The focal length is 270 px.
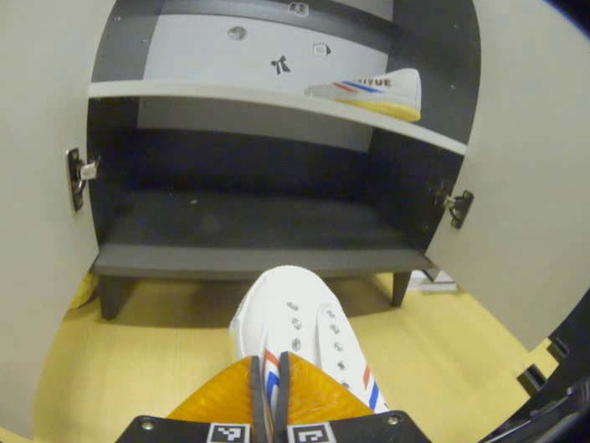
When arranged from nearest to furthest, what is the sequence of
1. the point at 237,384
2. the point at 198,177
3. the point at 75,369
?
1. the point at 237,384
2. the point at 75,369
3. the point at 198,177

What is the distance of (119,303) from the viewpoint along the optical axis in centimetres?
32.2

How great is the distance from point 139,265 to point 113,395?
188 millimetres

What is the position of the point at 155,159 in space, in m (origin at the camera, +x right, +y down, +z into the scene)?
(-0.267, -0.138, 0.454)

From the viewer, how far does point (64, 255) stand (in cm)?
17.5

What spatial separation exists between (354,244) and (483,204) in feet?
0.67

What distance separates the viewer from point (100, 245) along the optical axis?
0.843ft

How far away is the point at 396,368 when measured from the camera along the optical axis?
31.5 cm

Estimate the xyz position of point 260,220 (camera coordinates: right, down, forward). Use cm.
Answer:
(-5.2, -0.1, 40.2)

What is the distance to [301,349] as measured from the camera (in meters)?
0.14

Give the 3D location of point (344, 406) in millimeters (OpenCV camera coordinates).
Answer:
(22, 82, 81)

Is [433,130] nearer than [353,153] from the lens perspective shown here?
Yes

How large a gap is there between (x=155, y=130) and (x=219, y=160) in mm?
147

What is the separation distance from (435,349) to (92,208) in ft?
1.78

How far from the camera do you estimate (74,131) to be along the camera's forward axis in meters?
0.17

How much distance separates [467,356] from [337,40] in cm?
76.8

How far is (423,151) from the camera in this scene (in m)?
0.43

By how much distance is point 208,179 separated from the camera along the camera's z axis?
1.666ft

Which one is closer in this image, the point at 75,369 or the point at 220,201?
the point at 75,369

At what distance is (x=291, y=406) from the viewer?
0.08 metres

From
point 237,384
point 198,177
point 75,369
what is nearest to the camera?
point 237,384

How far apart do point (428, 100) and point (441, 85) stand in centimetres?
4.6

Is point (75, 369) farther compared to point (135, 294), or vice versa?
point (135, 294)
